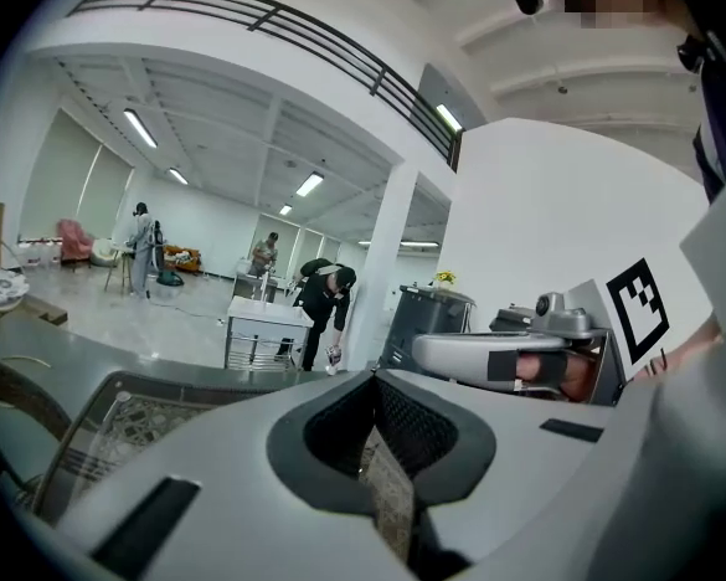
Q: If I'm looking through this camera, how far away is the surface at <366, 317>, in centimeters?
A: Depth: 175.7 centimeters.
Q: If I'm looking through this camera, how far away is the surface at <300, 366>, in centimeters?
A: Depth: 154.4 centimeters.
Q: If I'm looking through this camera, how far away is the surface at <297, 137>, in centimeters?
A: Depth: 193.8 centimeters.
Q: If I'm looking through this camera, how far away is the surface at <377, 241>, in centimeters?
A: Depth: 179.9 centimeters.
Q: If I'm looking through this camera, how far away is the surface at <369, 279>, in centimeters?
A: Depth: 176.6 centimeters.
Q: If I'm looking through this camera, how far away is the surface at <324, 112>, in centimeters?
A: Depth: 122.0 centimeters.
